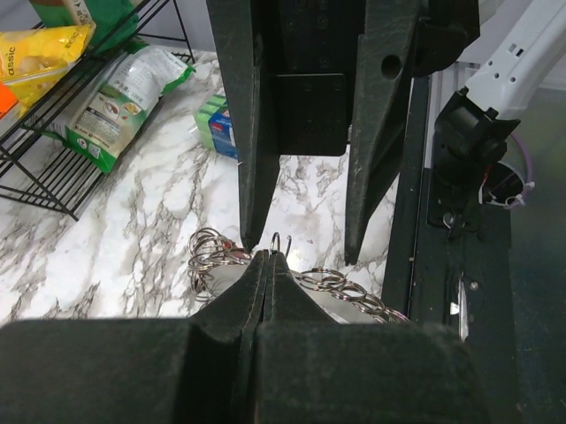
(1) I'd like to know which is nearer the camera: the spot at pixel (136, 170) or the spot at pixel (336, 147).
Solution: Pretty sure it's the spot at pixel (336, 147).
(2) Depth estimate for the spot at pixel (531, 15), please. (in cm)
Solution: The camera is 35.4 centimeters from the spot at pixel (531, 15).
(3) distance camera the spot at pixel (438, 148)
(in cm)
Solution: 57.2 centimeters from the camera.
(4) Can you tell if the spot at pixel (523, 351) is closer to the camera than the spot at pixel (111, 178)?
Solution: yes
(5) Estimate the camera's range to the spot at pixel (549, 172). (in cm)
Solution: The camera is 54.2 centimeters from the spot at pixel (549, 172).
